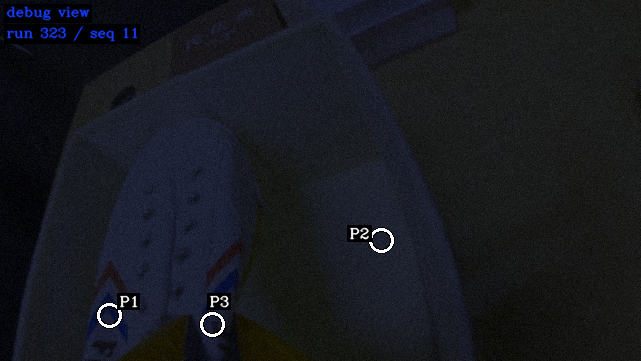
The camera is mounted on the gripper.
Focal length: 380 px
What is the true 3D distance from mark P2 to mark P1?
194 mm

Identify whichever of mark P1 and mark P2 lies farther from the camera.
mark P2

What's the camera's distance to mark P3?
128 mm

